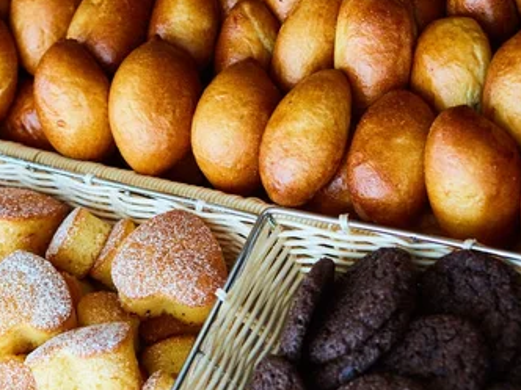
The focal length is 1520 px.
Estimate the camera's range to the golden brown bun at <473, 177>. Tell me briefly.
0.898 meters.
